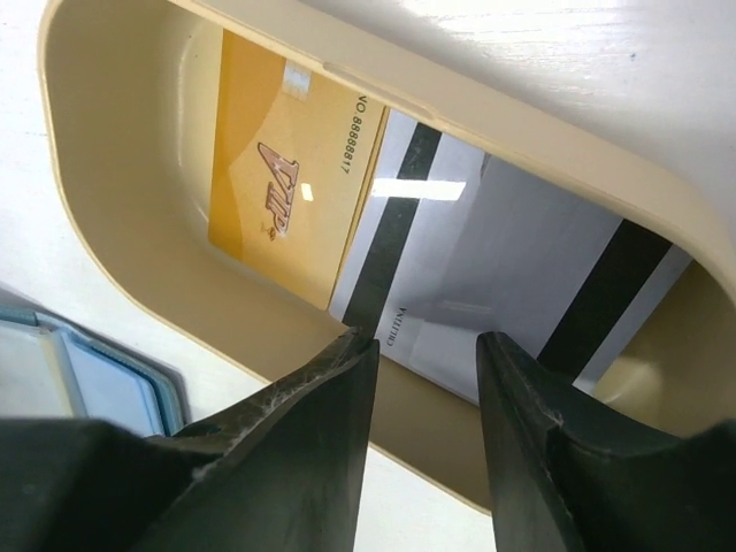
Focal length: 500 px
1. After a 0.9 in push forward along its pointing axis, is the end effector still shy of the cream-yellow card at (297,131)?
yes
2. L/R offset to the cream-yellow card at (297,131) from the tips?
Roughly 3.9 cm to the left for the cream-yellow card at (297,131).
